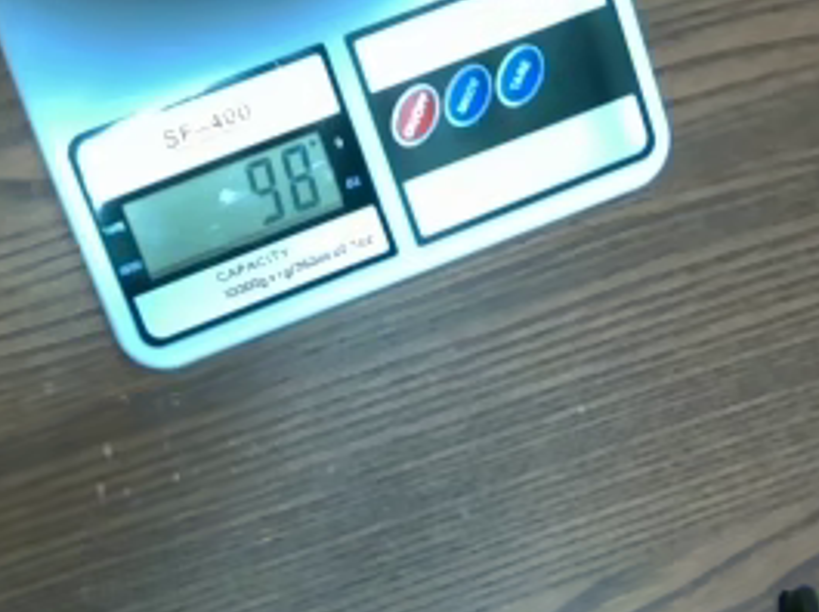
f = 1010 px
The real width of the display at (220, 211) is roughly 21mm.
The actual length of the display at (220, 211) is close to 52mm.
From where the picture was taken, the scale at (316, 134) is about 251mm away.
